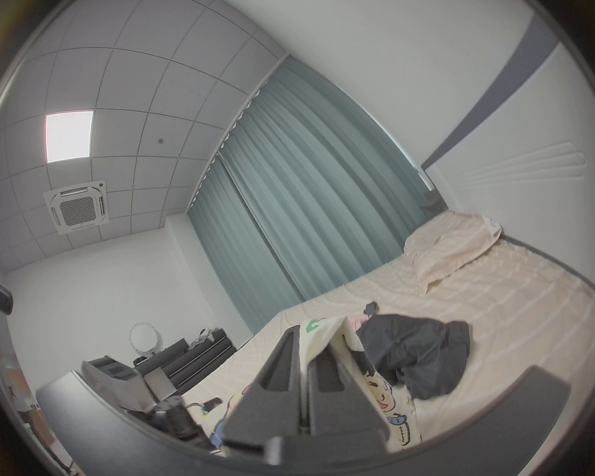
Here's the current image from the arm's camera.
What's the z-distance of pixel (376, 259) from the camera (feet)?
4.9
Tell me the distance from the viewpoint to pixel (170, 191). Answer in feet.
7.8
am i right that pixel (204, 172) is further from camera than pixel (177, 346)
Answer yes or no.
yes
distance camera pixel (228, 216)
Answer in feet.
7.9
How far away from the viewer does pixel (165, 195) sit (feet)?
7.7
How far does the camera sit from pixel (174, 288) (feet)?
8.3
